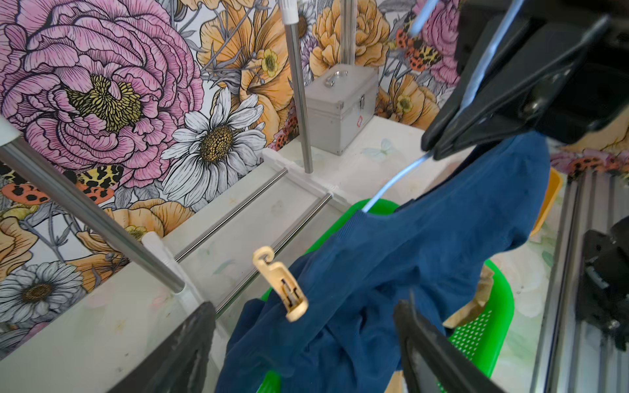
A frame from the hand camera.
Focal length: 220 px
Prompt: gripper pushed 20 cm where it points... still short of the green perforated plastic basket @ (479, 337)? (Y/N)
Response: N

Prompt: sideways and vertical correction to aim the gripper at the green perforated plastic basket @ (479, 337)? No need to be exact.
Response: 22 cm to the right and 20 cm down

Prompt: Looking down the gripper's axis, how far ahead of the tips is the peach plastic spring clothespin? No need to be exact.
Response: approximately 4 cm

